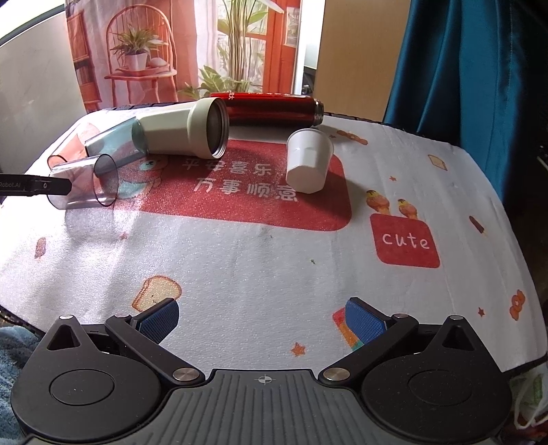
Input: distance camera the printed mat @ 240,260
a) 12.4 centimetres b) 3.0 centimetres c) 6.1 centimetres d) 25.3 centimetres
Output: d
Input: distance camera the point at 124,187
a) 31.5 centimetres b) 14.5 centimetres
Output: a
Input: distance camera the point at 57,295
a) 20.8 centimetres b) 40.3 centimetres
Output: a
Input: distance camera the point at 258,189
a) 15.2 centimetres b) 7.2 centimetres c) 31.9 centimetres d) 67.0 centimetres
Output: c
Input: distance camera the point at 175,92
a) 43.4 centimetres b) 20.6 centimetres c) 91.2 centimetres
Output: c
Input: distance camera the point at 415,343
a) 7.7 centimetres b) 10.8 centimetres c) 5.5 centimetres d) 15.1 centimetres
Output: a
